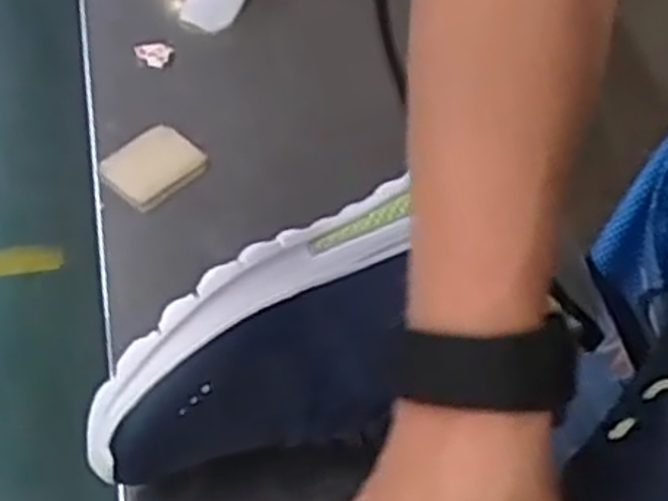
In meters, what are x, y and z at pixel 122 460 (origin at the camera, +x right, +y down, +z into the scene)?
(-0.094, 0.091, 0.409)

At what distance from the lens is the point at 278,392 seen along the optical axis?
42.1 centimetres

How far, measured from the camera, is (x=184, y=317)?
40.3 centimetres

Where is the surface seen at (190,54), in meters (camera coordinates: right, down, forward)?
(-0.100, -0.132, 0.645)

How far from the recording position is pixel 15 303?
0.548m

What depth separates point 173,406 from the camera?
403 millimetres

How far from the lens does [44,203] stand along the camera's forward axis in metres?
0.616

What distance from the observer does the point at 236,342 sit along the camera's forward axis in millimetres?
412

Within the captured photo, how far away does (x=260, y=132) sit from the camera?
0.610m

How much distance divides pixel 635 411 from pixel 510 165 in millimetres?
113

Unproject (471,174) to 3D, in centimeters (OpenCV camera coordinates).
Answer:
(3.8, -2.2, 29.7)

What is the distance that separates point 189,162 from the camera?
582mm

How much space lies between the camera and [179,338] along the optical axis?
0.402 metres
